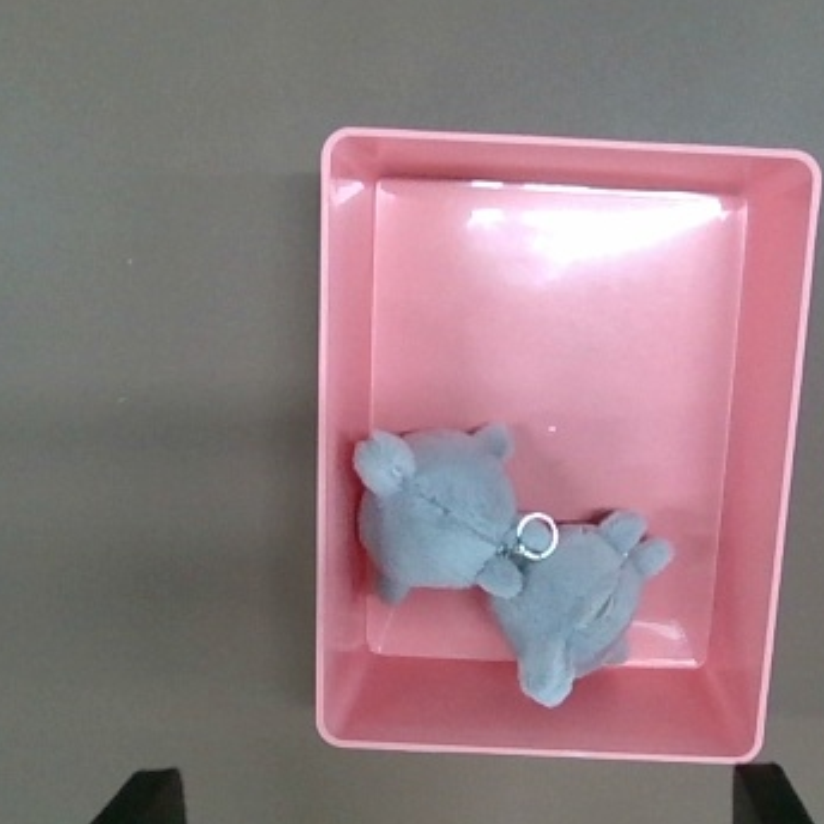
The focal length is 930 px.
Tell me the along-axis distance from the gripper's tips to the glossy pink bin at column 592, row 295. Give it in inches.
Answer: 15.8 inches
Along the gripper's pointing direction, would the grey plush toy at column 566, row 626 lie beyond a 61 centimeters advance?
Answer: No
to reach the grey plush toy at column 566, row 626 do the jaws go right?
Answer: Yes
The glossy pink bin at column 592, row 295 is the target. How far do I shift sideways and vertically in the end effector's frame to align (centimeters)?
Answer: 5.7 centimeters to the right; 10.2 centimeters up
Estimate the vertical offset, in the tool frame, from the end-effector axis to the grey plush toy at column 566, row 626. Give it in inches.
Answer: 3.2 inches down
